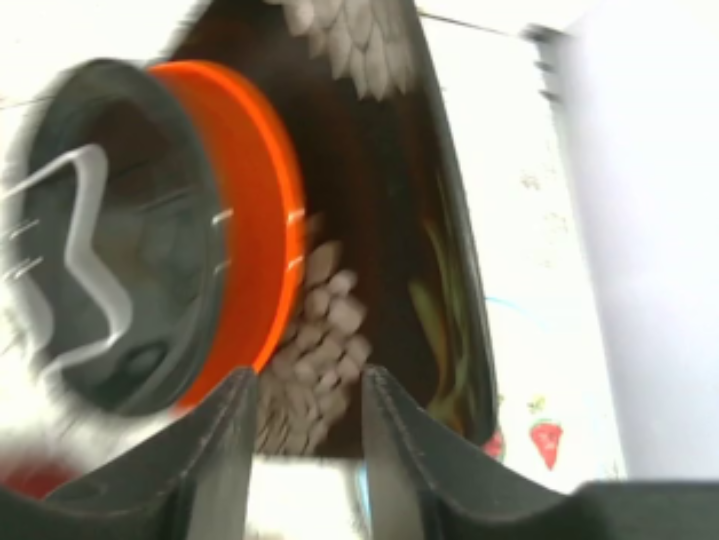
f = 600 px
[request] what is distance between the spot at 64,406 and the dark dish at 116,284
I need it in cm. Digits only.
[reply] 9.1
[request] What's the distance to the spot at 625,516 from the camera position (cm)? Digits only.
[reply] 3.4
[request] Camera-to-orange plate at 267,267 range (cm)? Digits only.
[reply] 22.4
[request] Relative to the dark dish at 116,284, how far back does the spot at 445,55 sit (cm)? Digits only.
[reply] 24.6
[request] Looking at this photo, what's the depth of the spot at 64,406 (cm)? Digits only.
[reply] 28.4
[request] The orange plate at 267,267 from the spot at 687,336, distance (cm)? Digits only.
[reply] 39.8
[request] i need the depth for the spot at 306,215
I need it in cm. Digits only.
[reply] 23.8
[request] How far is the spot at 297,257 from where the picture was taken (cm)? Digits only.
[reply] 22.1
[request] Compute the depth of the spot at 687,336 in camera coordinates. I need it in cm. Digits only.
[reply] 48.8
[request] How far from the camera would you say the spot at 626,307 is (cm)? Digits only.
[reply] 53.1
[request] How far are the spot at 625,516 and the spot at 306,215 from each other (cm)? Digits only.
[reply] 21.0
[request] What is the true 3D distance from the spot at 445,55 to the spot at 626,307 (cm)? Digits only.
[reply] 26.2
